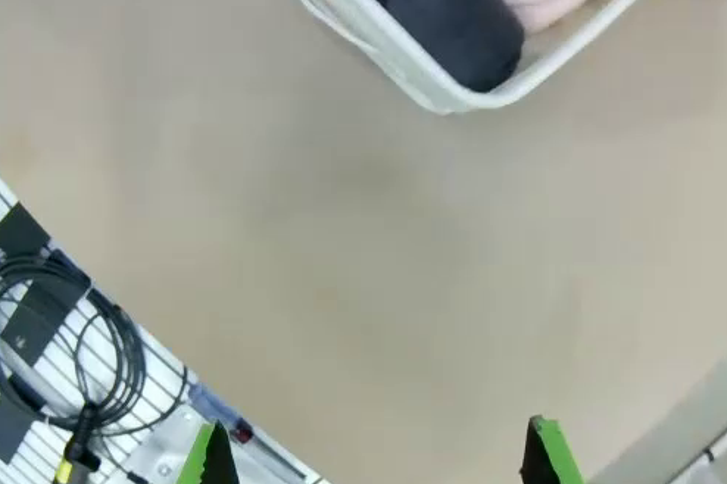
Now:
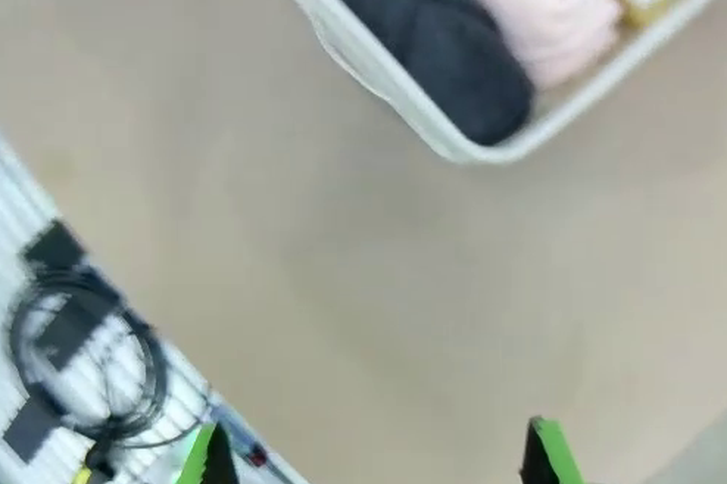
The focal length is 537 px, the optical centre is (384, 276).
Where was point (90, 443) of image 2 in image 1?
[68, 435]
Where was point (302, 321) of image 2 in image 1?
[283, 292]
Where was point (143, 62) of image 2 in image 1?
[97, 27]
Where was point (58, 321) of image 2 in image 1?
[23, 310]
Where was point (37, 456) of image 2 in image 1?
[16, 453]
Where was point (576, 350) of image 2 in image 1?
[571, 306]
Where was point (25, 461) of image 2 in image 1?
[5, 459]
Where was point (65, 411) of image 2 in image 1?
[39, 404]
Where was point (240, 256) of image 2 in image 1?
[212, 227]
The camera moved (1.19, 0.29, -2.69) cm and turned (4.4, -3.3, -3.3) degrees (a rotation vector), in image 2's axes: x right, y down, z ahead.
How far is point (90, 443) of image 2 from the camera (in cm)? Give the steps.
In image 1: (68, 435)
Lens distortion: too large to triangulate
Depth ≈ 62.1 cm
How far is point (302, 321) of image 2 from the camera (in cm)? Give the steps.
In image 1: (283, 292)
Lens distortion: small
Corrected for the turn = (283, 292) rotated by (-4.4, 3.3, 3.3) degrees = (312, 328)
Shift in x = 312 − 302 = 10 px
Pixels from centre = 312 − 384 = -72 px
Depth = (focal length × move right − pixels from centre × move ahead) / shift = (537 × 1.19 − (-72) × (-2.69)) / 10 = (639.03 − 193.68) / 10 = 445.35 / 10 = 44.5 cm
